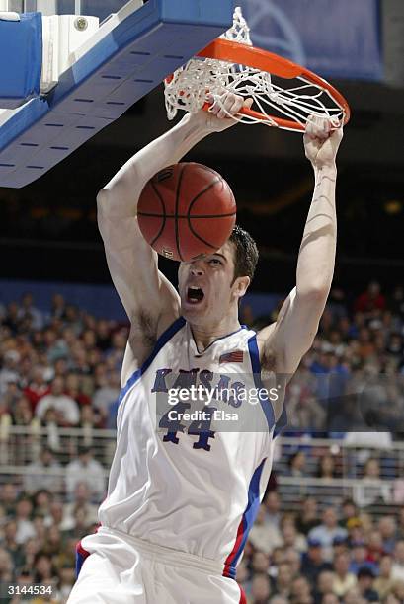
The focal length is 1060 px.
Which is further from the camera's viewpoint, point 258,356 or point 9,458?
point 9,458

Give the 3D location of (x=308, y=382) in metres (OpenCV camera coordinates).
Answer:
(1.23, 0.93, 12.23)

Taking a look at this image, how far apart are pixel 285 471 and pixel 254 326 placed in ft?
9.34

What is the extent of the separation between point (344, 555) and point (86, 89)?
296 inches

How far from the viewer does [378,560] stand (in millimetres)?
10031

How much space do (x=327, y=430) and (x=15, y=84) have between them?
821 cm

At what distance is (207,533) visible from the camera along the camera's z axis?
12.0 ft

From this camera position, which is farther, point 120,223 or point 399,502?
point 399,502

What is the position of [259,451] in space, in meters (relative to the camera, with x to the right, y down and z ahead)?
(0.21, 0.54, 3.80)

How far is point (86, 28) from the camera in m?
3.45

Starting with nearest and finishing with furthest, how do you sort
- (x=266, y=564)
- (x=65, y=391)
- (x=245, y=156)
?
(x=266, y=564), (x=65, y=391), (x=245, y=156)

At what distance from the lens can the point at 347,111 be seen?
401 centimetres

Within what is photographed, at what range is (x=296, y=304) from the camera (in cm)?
371

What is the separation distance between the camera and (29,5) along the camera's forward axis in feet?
11.7

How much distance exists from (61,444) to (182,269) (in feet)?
23.6

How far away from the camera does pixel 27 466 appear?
1054cm

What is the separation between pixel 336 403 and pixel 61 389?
9.59ft

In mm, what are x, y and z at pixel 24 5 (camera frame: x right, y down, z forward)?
(-600, -1002, 3566)

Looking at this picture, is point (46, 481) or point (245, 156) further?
point (245, 156)

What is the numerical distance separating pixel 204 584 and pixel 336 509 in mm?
7129

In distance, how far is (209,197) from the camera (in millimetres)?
3879

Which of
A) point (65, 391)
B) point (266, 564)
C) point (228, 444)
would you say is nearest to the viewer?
point (228, 444)

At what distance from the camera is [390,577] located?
976 cm
